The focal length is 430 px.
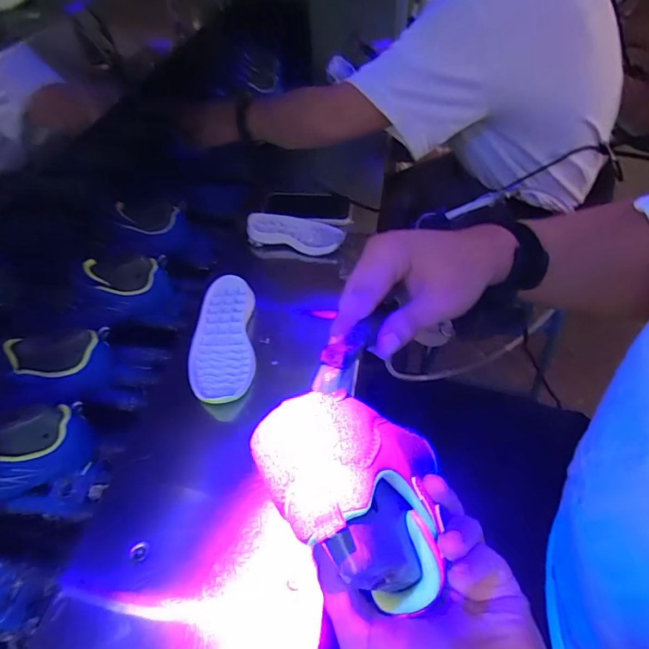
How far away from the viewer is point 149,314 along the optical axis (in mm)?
656

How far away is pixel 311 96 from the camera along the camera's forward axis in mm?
611

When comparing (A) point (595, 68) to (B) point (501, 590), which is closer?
(B) point (501, 590)

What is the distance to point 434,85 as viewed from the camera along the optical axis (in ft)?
1.873

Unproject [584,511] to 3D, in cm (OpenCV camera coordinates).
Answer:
(19.8, 14.2, 32.9)

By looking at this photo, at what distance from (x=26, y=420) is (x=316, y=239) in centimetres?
45.5

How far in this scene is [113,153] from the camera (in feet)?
2.868

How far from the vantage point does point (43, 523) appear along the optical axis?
0.484 metres

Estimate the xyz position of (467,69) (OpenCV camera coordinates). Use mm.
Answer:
(188, -334, 566)

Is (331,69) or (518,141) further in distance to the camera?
(331,69)

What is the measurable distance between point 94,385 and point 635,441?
22.81 inches

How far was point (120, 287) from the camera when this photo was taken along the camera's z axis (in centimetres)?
62.9

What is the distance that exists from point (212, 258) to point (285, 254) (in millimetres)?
159

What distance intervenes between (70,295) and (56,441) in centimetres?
22.0

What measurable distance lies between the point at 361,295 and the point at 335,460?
0.119 meters

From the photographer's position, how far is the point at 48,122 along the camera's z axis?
2.242ft

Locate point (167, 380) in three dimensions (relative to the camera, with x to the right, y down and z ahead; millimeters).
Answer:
(-218, 78, 598)

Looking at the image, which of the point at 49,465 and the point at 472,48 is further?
the point at 472,48

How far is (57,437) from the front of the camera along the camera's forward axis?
481mm

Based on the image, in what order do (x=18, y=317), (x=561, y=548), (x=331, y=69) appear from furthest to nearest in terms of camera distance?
(x=331, y=69), (x=18, y=317), (x=561, y=548)

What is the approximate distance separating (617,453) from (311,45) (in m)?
1.241

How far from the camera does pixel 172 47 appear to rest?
0.920 m

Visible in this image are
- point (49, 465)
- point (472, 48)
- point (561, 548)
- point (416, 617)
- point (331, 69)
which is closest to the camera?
point (416, 617)
